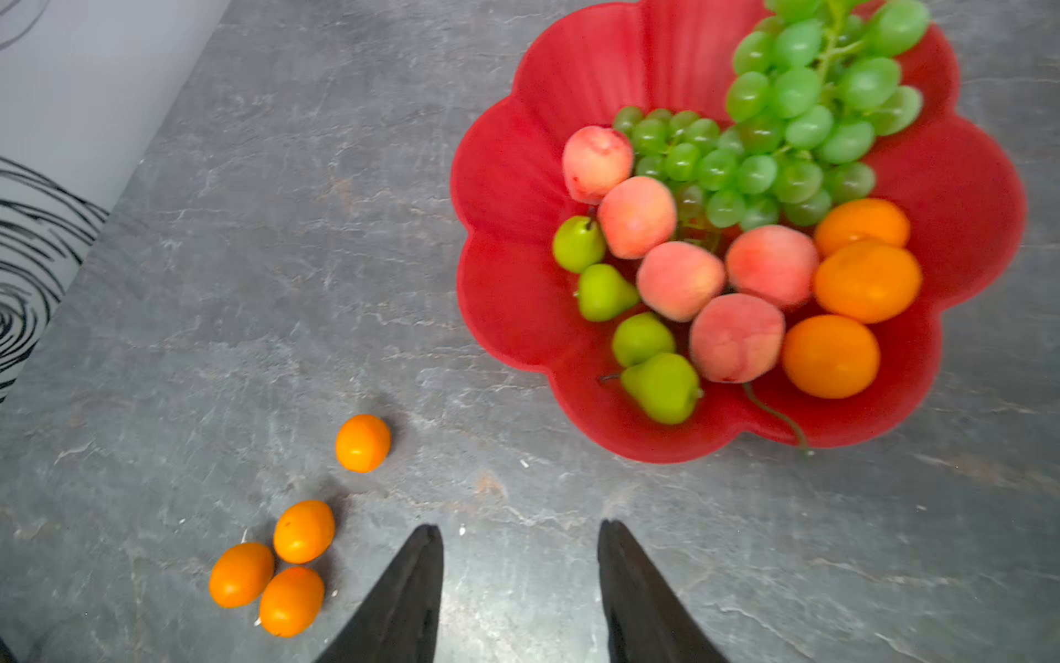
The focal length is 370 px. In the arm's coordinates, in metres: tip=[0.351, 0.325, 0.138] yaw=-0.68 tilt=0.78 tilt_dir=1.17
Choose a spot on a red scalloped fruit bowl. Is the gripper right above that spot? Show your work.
Red scalloped fruit bowl: at (504, 287)
Spot straight below the gripper: (580, 490)
Gap right in the image ≈ -0.035 m
Gap up in the image ≈ 0.105 m
Image right, in the arm's axes = (cos(yaw), sin(yaw)) = (cos(-0.68), sin(-0.68)) = (0.778, -0.629)
Image up, in the arm's axes = (-sin(yaw), cos(yaw)) = (0.629, 0.778)
Move = gap right × image right + gap up × image up = -0.035 × (0.778, -0.629) + 0.105 × (0.629, 0.778) = (0.039, 0.104) m
New position = tip + move = (0.351, 0.325) + (0.039, 0.104) = (0.390, 0.429) m
Length of the move = √(0.039² + 0.104²) = 0.111 m
Lined up (within 0.02 m)? 0.111 ≥ 0.02, so no
